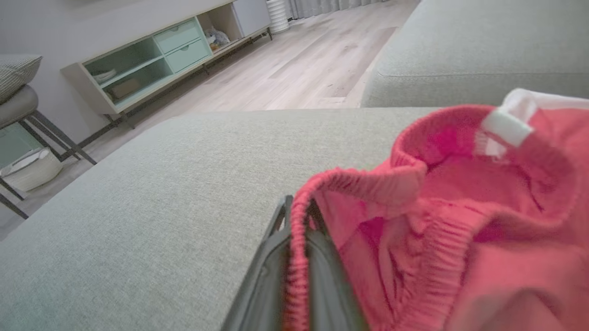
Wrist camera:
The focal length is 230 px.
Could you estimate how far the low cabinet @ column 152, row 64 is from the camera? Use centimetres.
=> about 181.2 centimetres
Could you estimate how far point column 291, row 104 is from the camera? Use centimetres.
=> about 122.9 centimetres
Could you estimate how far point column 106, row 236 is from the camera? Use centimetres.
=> about 21.8 centimetres
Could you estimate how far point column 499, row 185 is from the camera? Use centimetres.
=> about 12.5 centimetres
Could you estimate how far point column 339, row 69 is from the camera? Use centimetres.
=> about 141.6 centimetres
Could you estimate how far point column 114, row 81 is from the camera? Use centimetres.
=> about 166.8 centimetres
